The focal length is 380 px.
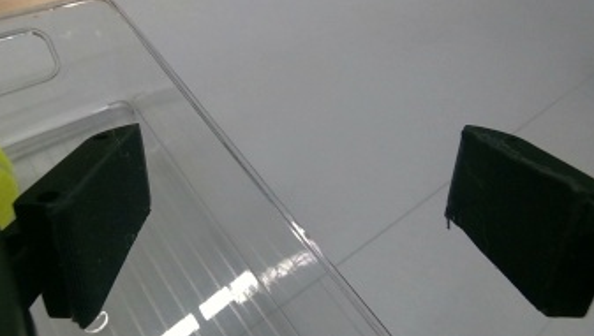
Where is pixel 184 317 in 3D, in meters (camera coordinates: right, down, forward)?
(-0.053, 0.071, 0.175)

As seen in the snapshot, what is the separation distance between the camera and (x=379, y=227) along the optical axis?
22.7 cm

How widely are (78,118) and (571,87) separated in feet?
1.32

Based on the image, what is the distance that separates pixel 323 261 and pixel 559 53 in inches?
13.38

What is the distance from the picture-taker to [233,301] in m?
0.18

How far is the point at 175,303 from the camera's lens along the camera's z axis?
0.18 meters

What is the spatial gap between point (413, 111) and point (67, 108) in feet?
0.80

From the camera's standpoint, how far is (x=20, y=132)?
0.22 meters

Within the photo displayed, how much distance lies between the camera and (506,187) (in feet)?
0.28

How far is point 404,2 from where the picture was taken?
394mm

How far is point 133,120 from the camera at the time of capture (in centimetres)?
24.4

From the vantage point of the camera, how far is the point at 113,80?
0.859 ft

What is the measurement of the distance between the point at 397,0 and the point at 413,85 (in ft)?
0.42

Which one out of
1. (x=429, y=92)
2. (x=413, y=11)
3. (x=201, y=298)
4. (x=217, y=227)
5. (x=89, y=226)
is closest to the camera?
(x=89, y=226)

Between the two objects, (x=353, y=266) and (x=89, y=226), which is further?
(x=353, y=266)

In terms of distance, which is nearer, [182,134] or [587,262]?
[587,262]

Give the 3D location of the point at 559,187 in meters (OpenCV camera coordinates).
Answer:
(0.048, 0.004, 0.073)

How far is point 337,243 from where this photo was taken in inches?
8.48

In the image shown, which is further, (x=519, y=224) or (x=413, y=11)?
(x=413, y=11)

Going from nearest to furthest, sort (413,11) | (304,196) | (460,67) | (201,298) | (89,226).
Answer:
(89,226) < (201,298) < (304,196) < (460,67) < (413,11)

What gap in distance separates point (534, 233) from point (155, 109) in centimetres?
22.9

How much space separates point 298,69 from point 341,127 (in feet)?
0.21

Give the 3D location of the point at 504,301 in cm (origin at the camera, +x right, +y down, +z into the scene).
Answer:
(11.4, 7.4, 21.4)
